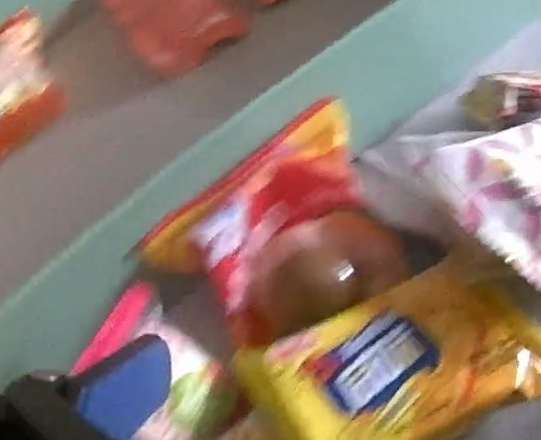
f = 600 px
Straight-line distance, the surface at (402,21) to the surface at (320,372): thirteen centimetres.
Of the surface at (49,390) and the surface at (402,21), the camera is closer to the surface at (49,390).
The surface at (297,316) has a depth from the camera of nineteen centimetres.
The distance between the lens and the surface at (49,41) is thirty-six centimetres.
